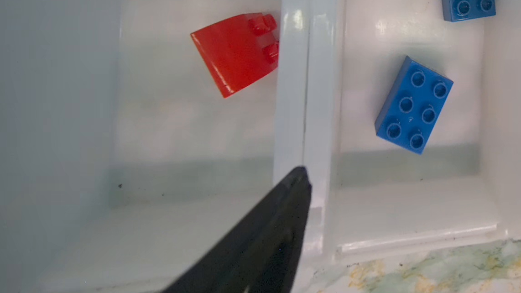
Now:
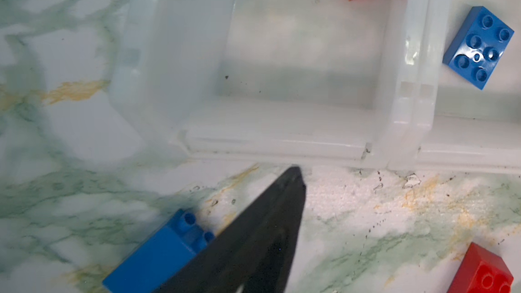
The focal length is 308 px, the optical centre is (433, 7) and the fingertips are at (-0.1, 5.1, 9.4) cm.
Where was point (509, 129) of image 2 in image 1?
[461, 189]
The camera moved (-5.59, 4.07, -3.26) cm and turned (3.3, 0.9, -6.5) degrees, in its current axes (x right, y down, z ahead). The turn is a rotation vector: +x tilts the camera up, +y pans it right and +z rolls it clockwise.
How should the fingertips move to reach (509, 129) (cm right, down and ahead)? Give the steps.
In image 1: (461, 189)
Lens distortion: small
Without the rotation = (461, 189) rotated by (-3.3, -0.9, 6.5) degrees = (435, 215)
Parallax in y = 215 − 129 = 86 px
Pixels from centre = 215 − 7 = 208 px
Depth = (focal length × move down − pixels from centre × move ahead) ÷ parallax = (308 × 4.07 − 208 × (-3.26)) ÷ 86 = (1253.56 − (-678.08)) ÷ 86 = 1931.64 ÷ 86 = 22.5 cm
Right of the camera ≈ 5.5 cm
Down from the camera ≈ 8.4 cm
Offset = (right, down, depth) − fingertips = (5.5, 8.4, 22.5) − (-0.1, 5.1, 9.4) = (5.6, 3.3, 13.1) cm
If I closed now, would that point be between the fingertips? no
